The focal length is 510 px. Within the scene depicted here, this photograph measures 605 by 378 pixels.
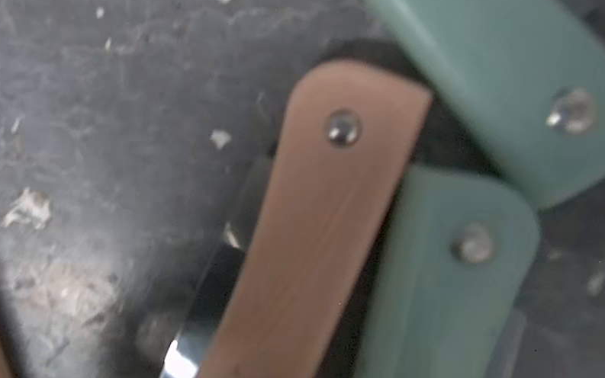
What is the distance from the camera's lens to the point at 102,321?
10.6cm

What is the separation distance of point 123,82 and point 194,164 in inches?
0.83

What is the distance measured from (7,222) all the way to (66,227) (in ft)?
0.047

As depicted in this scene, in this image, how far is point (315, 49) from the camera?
3.81 inches

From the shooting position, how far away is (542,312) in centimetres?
10.7

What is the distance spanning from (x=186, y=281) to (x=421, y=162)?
1.96 inches

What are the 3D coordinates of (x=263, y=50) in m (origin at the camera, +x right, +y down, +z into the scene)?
(-0.008, -0.024, 0.097)

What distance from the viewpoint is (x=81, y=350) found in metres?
0.108

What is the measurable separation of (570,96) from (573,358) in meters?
0.045

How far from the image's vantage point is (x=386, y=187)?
0.303 feet

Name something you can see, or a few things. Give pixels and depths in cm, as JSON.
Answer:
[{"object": "teal knife", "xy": [431, 335], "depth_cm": 9.8}]

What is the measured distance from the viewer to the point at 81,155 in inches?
3.91

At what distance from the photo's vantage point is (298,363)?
0.094 m

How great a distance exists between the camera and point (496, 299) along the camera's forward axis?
0.099 meters

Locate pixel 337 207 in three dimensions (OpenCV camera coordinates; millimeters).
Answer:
(5, 3, 92)
